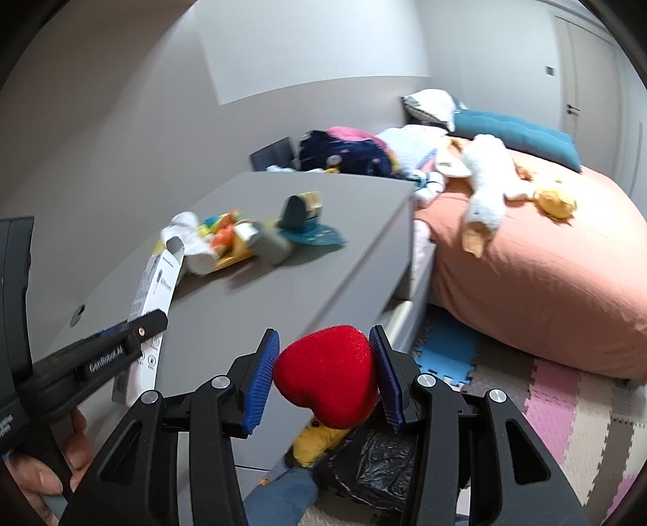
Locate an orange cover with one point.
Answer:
(546, 275)

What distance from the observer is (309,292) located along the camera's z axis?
0.263 metres

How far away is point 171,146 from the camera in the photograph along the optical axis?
457 millimetres

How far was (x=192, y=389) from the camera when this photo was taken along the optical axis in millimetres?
197

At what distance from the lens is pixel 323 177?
490 millimetres

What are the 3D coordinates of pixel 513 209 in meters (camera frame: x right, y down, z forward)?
(0.737, -0.244, 0.737)

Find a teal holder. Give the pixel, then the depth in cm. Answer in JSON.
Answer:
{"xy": [301, 215], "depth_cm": 29.6}

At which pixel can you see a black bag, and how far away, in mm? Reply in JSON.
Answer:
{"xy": [372, 465], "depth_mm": 619}

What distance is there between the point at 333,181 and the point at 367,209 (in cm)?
13.8

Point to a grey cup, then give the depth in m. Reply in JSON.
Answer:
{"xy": [275, 243], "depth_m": 0.277}

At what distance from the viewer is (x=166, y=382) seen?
0.675ft

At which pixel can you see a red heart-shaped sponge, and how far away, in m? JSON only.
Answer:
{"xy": [330, 374], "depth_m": 0.091}

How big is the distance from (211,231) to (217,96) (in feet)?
1.440

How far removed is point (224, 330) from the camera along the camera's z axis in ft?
0.807

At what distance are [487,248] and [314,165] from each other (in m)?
0.600

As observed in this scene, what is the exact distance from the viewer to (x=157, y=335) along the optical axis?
167mm

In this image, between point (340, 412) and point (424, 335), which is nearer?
point (340, 412)

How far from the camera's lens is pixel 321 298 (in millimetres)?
254

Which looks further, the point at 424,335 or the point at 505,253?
the point at 424,335

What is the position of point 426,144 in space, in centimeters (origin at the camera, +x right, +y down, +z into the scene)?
(46.3, -57.9, 95.4)

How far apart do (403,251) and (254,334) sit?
0.325 metres

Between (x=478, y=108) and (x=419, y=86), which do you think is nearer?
(x=419, y=86)
